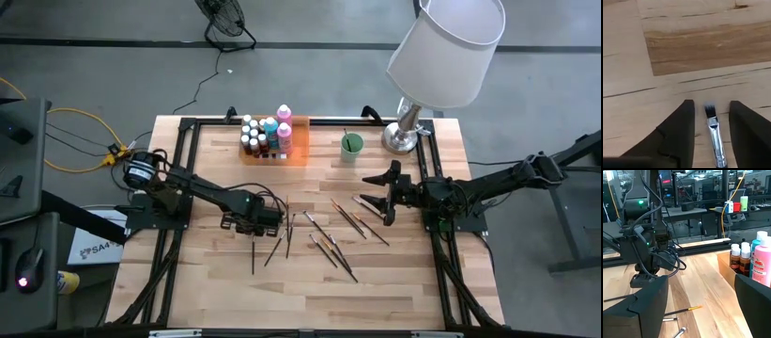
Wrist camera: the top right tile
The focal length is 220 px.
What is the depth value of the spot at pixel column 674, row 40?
Depth: 86 mm.

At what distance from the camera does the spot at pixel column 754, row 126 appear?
Its depth is about 76 mm.

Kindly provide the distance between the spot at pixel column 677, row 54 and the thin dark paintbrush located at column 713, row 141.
The distance is about 47 mm.

